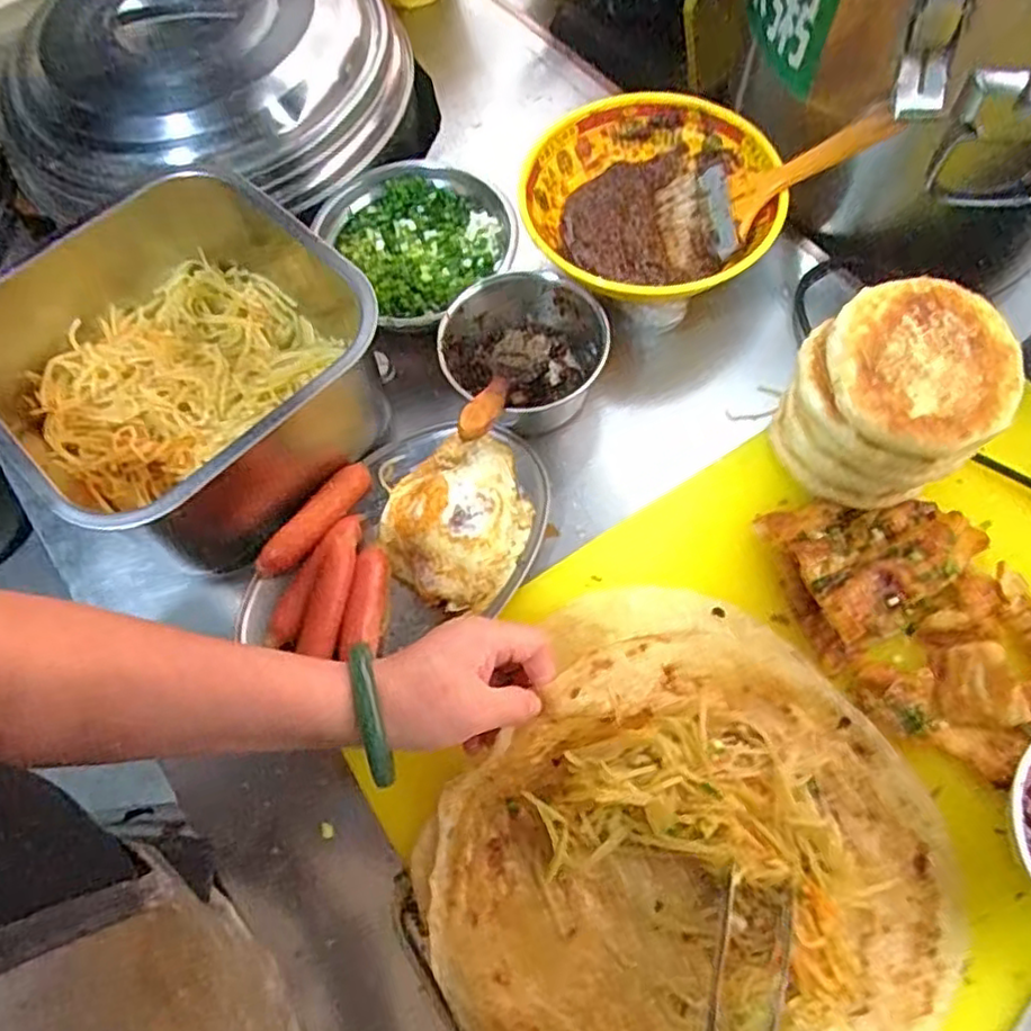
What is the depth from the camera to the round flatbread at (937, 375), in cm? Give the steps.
Opposite edges: (825, 364), (1022, 364)
Actual span parallel to the image plane: about 11.7 cm
Apparent span = 1022 - 825 = 197 px
Focal length: about 740 px
Depth = focal length * actual span / apparent span = 740 * 11.7 / 197 = 43.9 cm
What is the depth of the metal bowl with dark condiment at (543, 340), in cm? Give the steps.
Opposite edges: (436, 352), (610, 352)
Actual span parallel to the image plane: about 13.2 cm
Apparent span = 610 - 436 = 174 px
Depth = focal length * actual span / apparent span = 740 * 13.2 / 174 = 56.1 cm
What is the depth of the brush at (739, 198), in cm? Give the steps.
Opposite edges: (657, 217), (899, 128)
Actual span parallel to the image plane: about 19.2 cm
Apparent span = sqrt((899 - 657)^2 + (217 - 128)^2) = 258 px
Depth = focal length * actual span / apparent span = 740 * 19.2 / 258 = 55.1 cm
